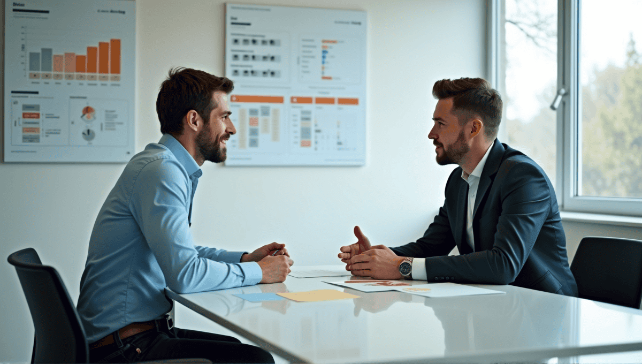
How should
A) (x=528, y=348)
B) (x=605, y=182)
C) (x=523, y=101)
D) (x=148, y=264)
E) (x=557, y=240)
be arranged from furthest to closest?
(x=523, y=101) > (x=605, y=182) > (x=557, y=240) > (x=148, y=264) > (x=528, y=348)

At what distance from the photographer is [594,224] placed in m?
3.18

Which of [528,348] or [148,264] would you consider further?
[148,264]

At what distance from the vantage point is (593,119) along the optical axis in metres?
3.46

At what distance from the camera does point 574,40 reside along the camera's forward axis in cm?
357

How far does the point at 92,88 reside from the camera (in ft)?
11.6

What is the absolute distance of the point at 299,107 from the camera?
3842 mm

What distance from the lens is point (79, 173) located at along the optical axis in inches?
139

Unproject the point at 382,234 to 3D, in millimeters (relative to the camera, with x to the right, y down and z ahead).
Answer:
(420, 354, 4039)

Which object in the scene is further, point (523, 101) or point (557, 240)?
point (523, 101)

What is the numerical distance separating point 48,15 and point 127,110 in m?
0.69

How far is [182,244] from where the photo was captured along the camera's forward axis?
1.69 metres

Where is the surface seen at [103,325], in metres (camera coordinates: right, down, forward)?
(-0.61, 0.40, 1.66)

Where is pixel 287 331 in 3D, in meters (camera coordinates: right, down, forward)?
(-0.07, 0.31, 1.22)

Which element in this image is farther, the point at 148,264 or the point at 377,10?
the point at 377,10

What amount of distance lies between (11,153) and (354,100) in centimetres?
211

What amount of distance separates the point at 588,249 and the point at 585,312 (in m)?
0.87

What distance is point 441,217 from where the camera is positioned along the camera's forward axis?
2600 millimetres

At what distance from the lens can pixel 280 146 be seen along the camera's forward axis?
3.81 m

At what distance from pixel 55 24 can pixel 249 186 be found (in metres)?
1.48

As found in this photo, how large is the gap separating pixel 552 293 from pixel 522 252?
0.18 metres

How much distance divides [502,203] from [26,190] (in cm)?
272

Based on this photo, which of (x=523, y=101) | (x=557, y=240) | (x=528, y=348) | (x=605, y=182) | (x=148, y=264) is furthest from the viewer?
(x=523, y=101)
